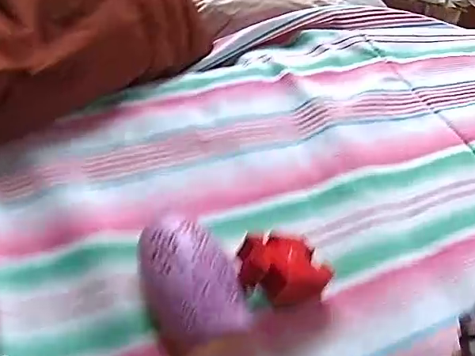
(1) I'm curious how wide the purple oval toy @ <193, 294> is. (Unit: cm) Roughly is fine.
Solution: roughly 4 centimetres
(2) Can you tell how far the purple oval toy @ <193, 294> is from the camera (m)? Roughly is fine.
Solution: roughly 0.21 metres
